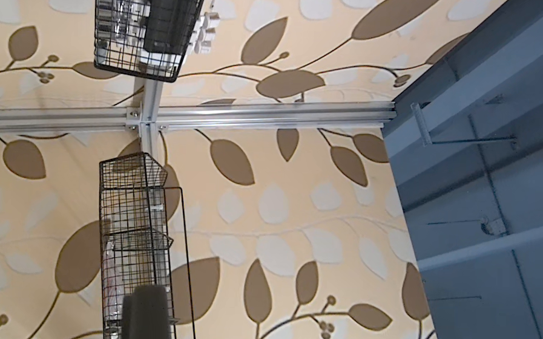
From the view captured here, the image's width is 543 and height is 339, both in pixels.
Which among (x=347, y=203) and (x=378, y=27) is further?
(x=347, y=203)

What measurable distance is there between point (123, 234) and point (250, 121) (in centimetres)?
36.5

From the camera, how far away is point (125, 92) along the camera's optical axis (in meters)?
0.74

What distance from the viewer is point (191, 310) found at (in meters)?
0.71

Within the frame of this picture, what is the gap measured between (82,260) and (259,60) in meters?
0.47

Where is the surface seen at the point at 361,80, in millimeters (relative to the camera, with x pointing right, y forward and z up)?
(158, 909, 160)

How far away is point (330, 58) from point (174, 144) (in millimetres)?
322

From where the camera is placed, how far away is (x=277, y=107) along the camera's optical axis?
915 mm

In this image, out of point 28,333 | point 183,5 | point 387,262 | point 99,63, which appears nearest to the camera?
point 183,5

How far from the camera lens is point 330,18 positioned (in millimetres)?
711

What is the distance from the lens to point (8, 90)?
2.109ft

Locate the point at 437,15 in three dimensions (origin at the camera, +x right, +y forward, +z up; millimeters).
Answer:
(240, 771, 223)

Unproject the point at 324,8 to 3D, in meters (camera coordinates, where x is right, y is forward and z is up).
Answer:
(0.066, 0.687, 0.225)

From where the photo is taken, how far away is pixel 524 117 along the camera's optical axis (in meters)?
3.25

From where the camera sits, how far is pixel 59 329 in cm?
62.3

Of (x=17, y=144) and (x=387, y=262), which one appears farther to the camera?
(x=387, y=262)

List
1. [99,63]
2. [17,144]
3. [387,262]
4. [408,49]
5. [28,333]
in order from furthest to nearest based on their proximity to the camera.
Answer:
[387,262] → [408,49] → [17,144] → [28,333] → [99,63]

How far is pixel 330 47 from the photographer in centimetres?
78.2

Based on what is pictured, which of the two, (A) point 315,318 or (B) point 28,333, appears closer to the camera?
(B) point 28,333

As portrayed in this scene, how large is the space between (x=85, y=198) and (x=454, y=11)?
683 mm

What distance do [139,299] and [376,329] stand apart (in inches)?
32.15

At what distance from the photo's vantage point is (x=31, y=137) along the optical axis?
0.72 m

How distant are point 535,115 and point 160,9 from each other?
329.1cm
